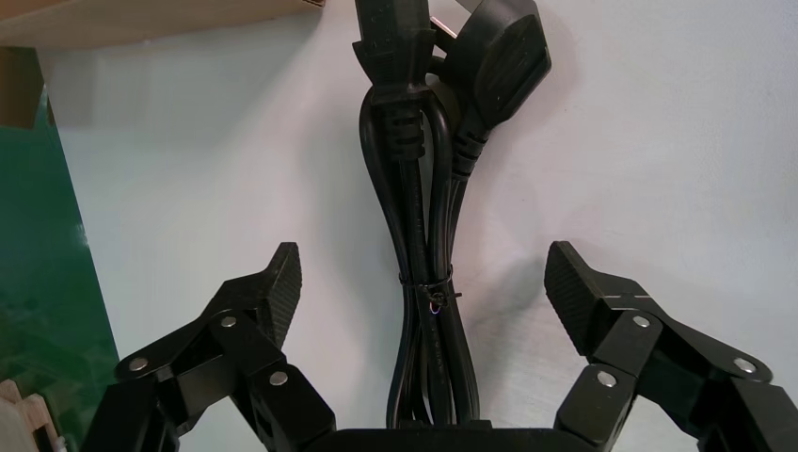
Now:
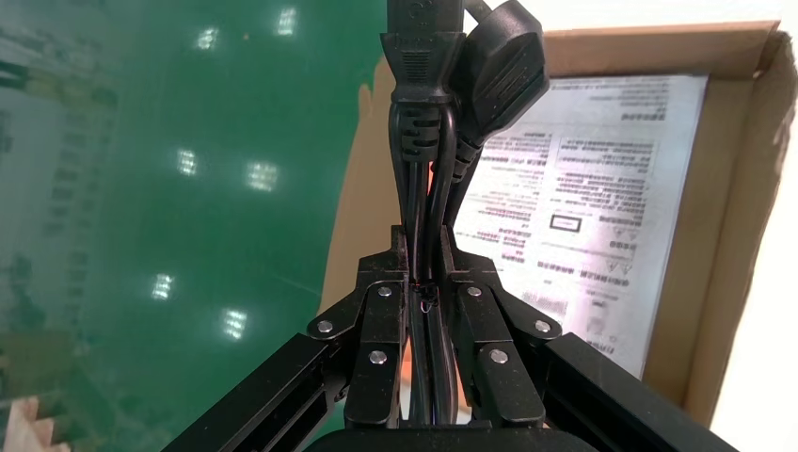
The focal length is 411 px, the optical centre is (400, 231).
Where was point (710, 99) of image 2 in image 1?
out of view
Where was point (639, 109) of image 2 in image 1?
out of view
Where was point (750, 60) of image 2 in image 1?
out of view
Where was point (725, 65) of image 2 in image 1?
out of view
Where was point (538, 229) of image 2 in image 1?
out of view
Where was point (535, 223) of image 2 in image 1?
out of view
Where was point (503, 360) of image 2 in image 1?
on the gripper
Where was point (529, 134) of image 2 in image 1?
out of view
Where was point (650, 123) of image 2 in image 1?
out of view
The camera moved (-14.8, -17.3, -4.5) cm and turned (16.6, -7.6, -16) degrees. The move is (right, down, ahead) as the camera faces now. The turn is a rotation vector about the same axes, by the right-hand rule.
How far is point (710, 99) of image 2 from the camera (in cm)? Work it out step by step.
Same point in image 1: out of view, so can't triangulate
Depth ≈ 26.0 cm
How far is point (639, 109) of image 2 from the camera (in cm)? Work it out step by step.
Same point in image 1: out of view, so can't triangulate
Depth ≈ 28.3 cm
